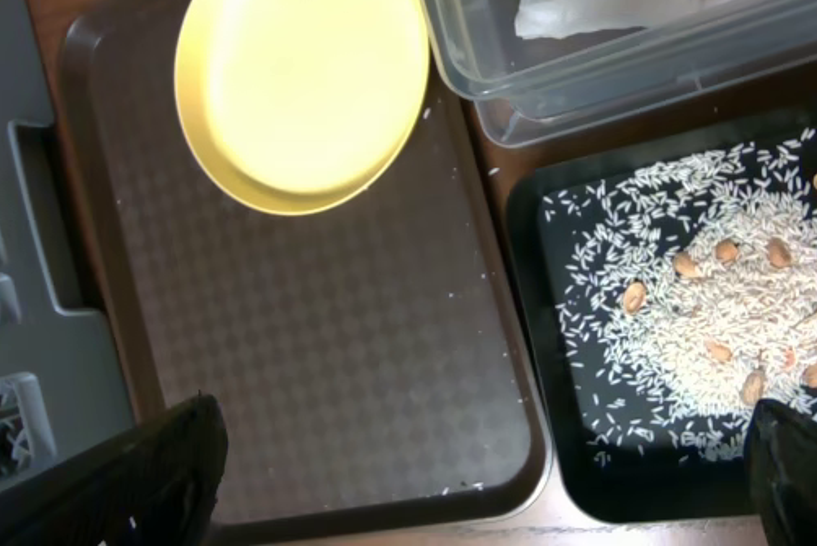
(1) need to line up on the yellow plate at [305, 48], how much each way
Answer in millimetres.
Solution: 117 left / 48 up
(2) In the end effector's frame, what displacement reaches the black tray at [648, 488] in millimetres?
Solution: 94 right / 172 down / 141 forward
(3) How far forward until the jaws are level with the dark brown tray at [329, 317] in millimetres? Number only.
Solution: 229
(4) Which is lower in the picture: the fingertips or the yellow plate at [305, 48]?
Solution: the fingertips
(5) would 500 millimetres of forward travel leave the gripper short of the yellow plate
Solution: nope
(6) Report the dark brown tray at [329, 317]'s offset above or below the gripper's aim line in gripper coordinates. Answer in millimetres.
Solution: 115 down
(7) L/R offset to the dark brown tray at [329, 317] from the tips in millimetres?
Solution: 101 left
